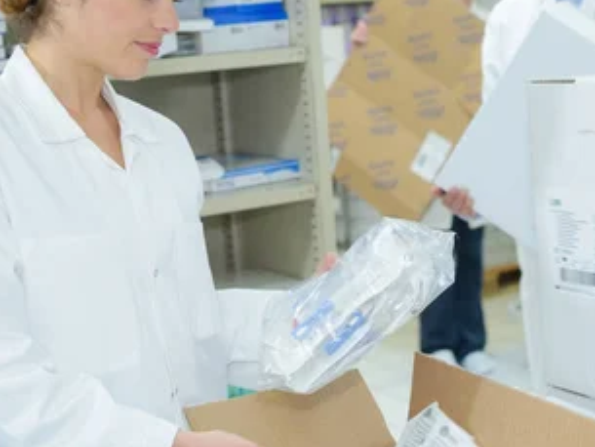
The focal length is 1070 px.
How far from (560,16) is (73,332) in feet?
2.88

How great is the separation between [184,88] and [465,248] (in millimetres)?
1599

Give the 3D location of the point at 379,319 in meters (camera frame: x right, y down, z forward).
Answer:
(0.09, 0.11, 1.22)

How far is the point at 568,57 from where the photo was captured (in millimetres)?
1629

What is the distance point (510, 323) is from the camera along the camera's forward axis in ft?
16.0

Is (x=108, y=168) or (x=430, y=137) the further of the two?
(x=430, y=137)

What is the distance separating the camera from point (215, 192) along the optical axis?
105 inches

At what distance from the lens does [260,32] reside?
2689mm

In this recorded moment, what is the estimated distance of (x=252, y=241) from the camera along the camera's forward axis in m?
3.14

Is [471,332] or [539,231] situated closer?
[539,231]

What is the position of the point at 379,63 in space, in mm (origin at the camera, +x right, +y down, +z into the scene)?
(283, -552, 3669)

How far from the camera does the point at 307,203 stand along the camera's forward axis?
284cm

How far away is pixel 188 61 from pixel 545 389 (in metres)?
1.32

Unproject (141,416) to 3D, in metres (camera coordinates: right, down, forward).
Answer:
(-0.18, 0.22, 1.25)

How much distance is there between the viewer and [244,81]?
300cm

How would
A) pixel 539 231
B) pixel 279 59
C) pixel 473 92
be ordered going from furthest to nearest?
pixel 473 92
pixel 279 59
pixel 539 231

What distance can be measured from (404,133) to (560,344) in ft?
7.52

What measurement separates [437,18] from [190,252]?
2.34 meters

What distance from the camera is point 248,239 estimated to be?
10.3 feet

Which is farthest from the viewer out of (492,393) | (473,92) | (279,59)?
(473,92)

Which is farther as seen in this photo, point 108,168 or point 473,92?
point 473,92

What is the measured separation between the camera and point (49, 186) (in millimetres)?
1407

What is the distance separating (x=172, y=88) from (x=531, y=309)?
1.16 m
